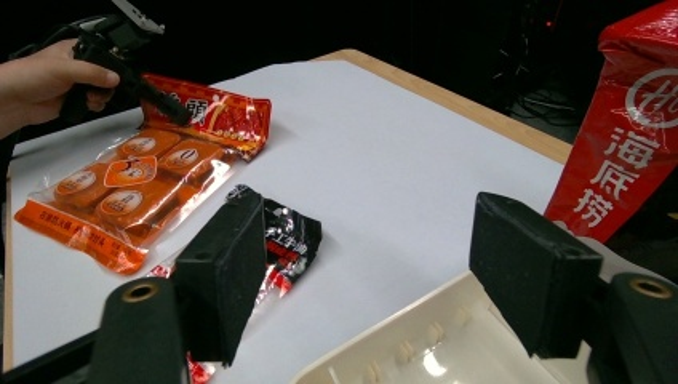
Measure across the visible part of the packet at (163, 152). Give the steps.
Physical size ≈ 23.5 cm
Opposite edges: (72, 247), (223, 91)
Apparent size = sqrt((223 - 72)^2 + (247 - 91)^2) = 217 px
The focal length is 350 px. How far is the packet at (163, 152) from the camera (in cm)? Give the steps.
Depth = focal length * physical size / apparent size = 350 * 23.5 / 217 = 37.9 cm
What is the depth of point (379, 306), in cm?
26.7
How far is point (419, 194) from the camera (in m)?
0.357
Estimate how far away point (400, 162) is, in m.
0.398
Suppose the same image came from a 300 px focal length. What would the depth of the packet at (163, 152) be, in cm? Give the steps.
Depth = focal length * physical size / apparent size = 300 * 23.5 / 217 = 32.5 cm
